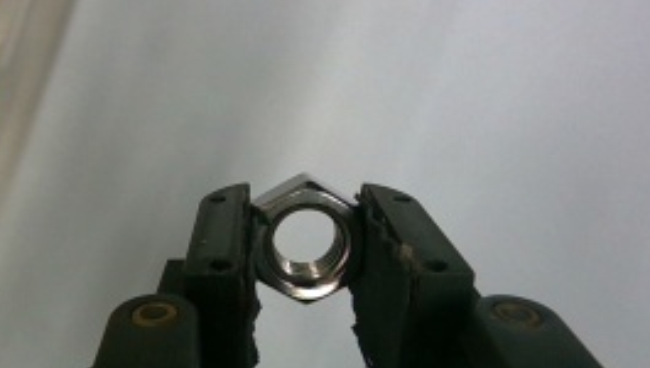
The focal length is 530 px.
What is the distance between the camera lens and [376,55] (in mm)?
227

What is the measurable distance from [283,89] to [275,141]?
22 millimetres

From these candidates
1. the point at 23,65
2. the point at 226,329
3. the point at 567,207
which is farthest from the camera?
the point at 567,207

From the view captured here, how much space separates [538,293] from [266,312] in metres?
0.115

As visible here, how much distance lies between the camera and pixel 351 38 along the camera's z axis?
226 mm

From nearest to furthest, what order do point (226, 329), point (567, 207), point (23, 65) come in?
1. point (226, 329)
2. point (23, 65)
3. point (567, 207)

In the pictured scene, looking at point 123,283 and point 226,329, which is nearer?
point 226,329

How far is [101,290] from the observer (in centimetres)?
21.9

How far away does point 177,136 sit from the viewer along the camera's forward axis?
221 mm

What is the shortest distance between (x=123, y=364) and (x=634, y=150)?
23.6 cm

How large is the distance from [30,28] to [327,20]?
12.5 cm

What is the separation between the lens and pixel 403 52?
0.228 m

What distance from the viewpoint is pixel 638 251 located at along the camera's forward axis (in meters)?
0.238

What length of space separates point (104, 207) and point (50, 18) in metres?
0.083

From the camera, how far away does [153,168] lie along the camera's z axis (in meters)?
0.220

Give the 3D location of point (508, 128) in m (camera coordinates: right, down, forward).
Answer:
(0.074, -0.022, 0.232)

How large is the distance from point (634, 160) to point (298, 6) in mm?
152

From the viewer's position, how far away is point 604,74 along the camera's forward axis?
0.235 metres

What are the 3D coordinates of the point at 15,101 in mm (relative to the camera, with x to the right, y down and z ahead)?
(-132, -36, 214)

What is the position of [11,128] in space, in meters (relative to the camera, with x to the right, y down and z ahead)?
(-0.135, -0.024, 0.214)

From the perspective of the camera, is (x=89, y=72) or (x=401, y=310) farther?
(x=89, y=72)

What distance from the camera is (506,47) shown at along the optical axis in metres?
0.232
